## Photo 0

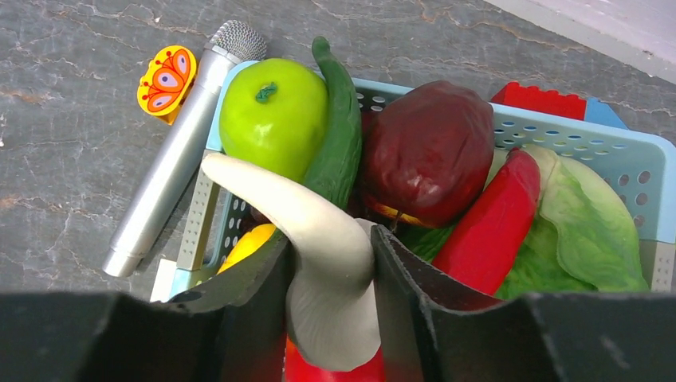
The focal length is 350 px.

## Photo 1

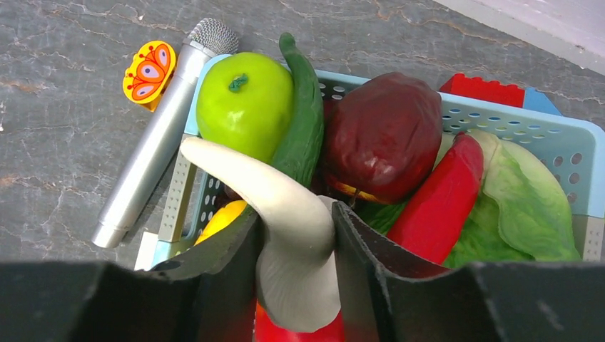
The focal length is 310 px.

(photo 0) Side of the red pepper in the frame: right.
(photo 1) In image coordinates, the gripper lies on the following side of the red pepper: left.
